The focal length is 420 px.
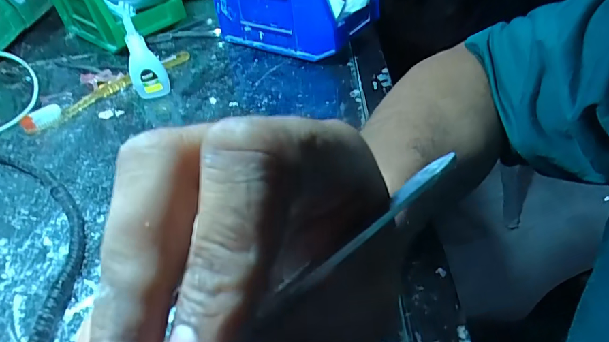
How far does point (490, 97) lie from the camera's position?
0.970 ft

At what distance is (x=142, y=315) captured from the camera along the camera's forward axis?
0.253ft

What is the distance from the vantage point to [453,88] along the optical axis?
291 millimetres

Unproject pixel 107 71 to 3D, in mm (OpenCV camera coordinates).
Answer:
(-227, -114, 482)

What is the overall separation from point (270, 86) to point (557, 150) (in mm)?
266

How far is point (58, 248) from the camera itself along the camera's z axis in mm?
300

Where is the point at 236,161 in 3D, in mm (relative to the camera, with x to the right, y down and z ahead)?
(-13, -2, 81)

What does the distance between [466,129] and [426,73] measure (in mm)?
57

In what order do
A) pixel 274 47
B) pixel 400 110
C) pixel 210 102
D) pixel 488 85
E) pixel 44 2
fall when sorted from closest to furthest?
pixel 400 110 → pixel 488 85 → pixel 210 102 → pixel 274 47 → pixel 44 2

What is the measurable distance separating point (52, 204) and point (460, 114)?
1.028ft

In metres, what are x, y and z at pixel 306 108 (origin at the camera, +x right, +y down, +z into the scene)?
(0.002, -0.060, 0.404)

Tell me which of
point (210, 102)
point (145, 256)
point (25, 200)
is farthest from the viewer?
point (210, 102)

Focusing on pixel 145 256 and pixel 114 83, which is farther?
pixel 114 83

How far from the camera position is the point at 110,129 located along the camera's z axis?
409 millimetres

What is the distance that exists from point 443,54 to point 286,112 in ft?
0.51

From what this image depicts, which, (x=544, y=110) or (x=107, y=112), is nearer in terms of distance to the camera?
(x=544, y=110)

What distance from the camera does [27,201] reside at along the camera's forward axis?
1.119ft

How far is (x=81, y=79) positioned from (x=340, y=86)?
29.3 cm

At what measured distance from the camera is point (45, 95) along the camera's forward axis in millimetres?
457

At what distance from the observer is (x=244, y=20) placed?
0.49 metres

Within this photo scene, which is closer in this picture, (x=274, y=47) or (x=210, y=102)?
(x=210, y=102)

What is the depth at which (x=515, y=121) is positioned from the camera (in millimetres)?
288

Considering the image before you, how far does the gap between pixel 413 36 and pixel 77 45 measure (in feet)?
1.89
